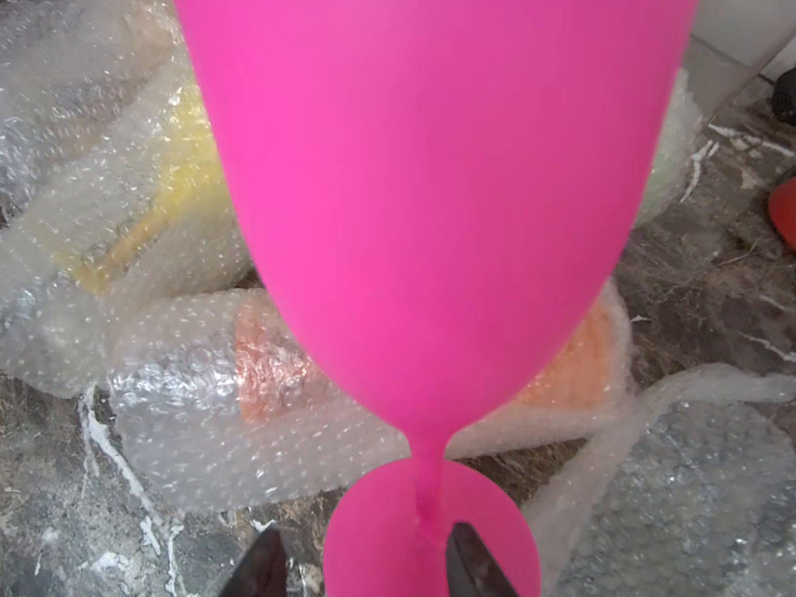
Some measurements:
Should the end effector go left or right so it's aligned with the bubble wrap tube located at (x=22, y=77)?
Left.
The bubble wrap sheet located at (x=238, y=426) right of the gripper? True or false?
False.
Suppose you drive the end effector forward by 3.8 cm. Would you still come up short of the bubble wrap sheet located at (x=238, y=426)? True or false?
True.
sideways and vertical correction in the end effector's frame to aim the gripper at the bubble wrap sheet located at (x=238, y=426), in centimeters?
Left: 5.4 cm and down: 2.9 cm.
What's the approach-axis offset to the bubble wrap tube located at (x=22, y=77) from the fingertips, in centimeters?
Roughly 20.2 cm.
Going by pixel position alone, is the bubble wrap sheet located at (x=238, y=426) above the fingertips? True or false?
True.
